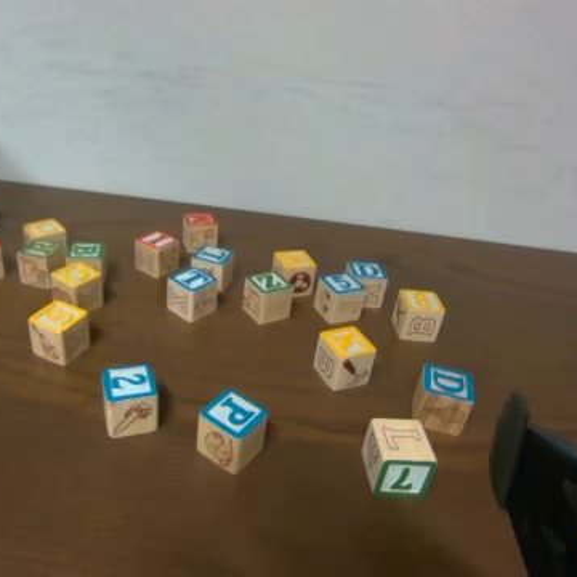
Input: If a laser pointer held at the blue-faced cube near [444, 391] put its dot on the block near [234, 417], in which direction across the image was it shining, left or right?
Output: Left
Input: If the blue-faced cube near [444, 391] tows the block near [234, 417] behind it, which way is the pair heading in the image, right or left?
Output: Right
